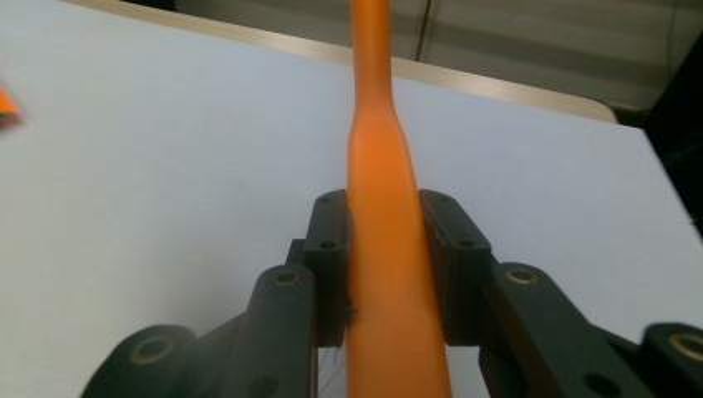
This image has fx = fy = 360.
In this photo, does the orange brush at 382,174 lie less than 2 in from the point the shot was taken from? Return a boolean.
false
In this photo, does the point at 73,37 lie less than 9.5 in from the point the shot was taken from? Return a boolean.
false
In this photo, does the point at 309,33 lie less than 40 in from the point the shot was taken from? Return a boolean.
false
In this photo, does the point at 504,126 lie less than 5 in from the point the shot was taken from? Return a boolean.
false
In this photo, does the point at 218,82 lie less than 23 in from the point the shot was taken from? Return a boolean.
true
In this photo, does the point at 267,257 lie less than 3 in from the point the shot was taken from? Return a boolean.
false
